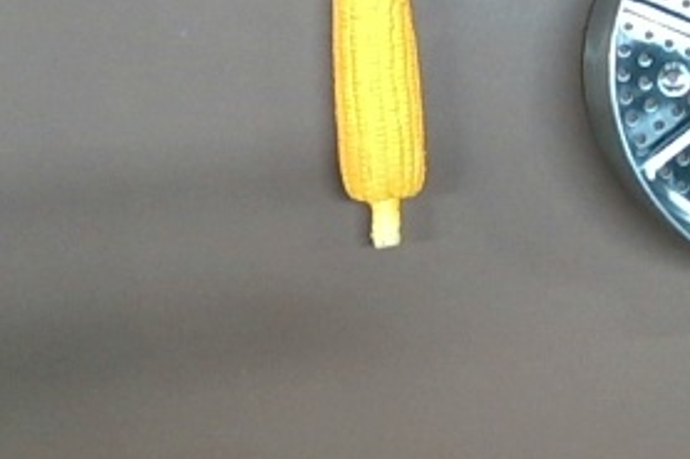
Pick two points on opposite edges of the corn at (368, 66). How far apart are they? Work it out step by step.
Actual size: about 4.9 cm
Edges: (333, 69), (417, 64)
Apparent size = sqrt((417 - 333)^2 + (69 - 64)^2) = 84 px
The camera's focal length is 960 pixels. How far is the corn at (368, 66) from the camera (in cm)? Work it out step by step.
Distance = focal length * actual size / apparent size = 960 * 4.9 / 84 = 56.0 cm
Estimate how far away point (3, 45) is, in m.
0.582
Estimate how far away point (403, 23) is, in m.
0.551
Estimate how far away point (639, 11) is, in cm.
57.7
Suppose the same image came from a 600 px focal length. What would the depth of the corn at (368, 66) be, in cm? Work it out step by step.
Distance = focal length * actual size / apparent size = 600 * 4.9 / 84 = 35.0 cm
